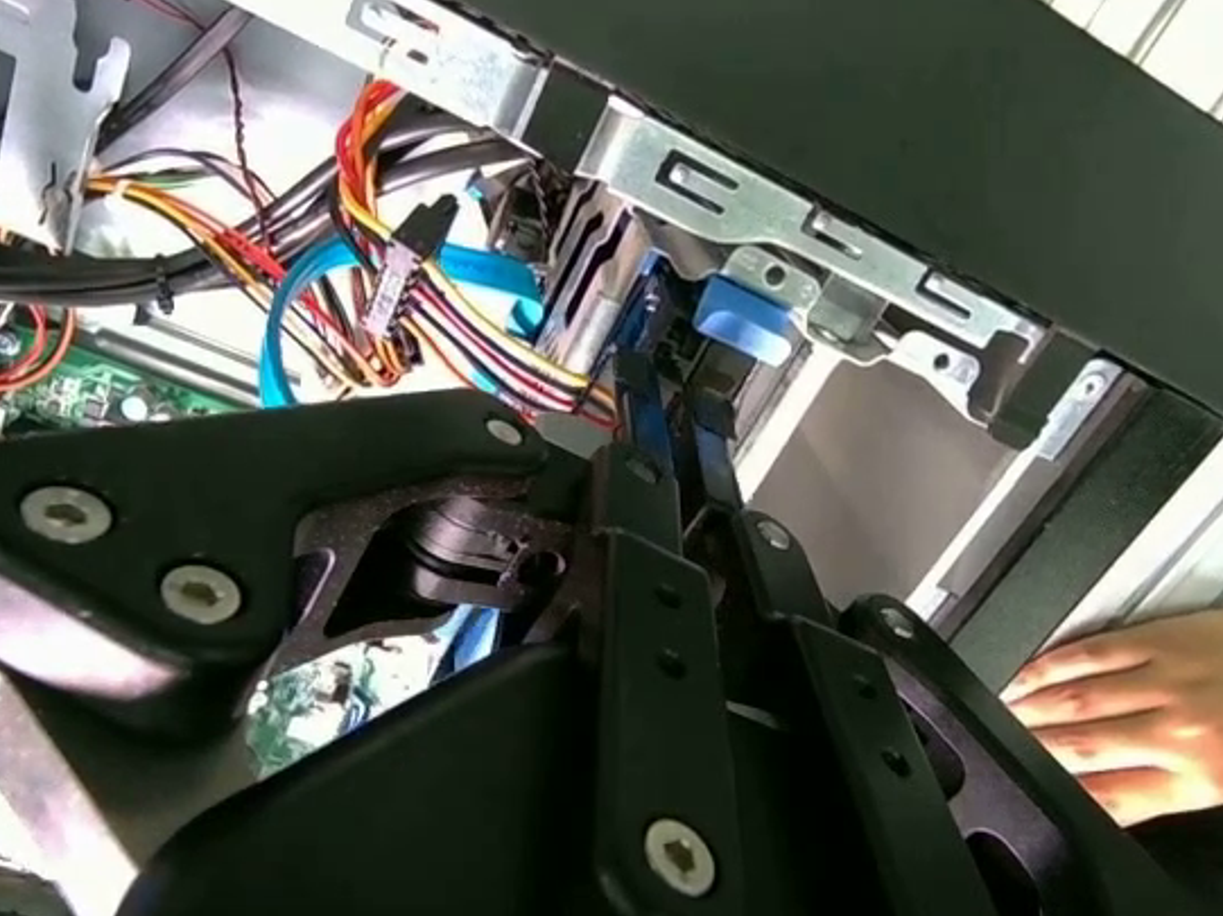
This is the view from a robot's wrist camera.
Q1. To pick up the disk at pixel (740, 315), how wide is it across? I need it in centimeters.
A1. My estimate is 1.0 cm.

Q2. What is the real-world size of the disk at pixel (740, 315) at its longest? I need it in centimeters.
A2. I'd say 1.8 cm.

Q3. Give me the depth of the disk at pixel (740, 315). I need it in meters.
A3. The depth is 0.152 m.

